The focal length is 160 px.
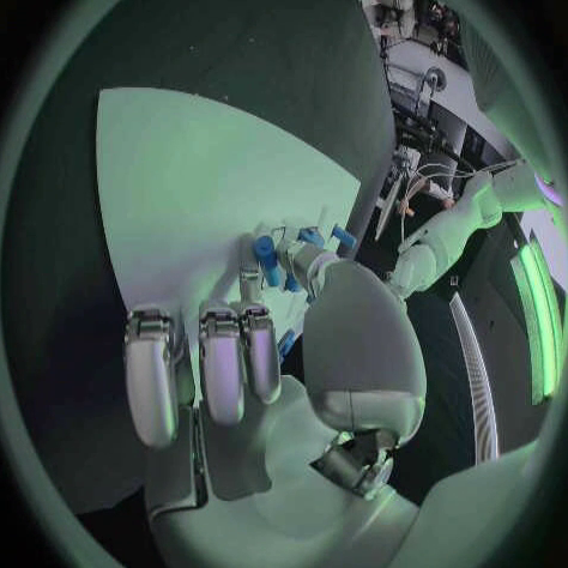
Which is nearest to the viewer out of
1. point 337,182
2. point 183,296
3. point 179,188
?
point 179,188

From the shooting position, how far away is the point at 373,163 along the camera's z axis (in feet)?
1.08

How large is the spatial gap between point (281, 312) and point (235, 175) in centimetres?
20.3

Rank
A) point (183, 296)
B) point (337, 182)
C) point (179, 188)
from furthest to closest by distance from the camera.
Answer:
point (337, 182) > point (183, 296) > point (179, 188)

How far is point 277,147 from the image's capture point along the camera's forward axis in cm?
11.2

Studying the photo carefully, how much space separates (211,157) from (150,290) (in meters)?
0.08

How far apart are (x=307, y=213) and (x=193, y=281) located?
0.14 metres

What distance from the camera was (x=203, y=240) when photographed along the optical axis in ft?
0.33

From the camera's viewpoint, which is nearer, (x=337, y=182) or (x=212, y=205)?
(x=212, y=205)

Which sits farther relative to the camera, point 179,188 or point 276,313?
point 276,313

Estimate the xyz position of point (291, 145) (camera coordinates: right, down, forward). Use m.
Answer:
(0.007, -0.097, 0.122)

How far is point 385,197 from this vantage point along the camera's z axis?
4.308 ft

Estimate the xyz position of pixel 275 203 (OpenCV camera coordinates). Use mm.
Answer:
(-8, -59, 140)

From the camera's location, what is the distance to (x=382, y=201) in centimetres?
130.9

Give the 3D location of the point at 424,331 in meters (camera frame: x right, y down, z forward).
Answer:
(1.542, 0.415, 1.354)

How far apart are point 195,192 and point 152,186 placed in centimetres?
2.6

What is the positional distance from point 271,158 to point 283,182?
0.03m

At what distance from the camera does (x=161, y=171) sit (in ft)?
0.20

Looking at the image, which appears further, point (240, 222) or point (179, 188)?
point (240, 222)

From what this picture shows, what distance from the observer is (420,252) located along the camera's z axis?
32.6 cm

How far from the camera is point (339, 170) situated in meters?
0.21

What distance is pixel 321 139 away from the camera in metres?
0.15
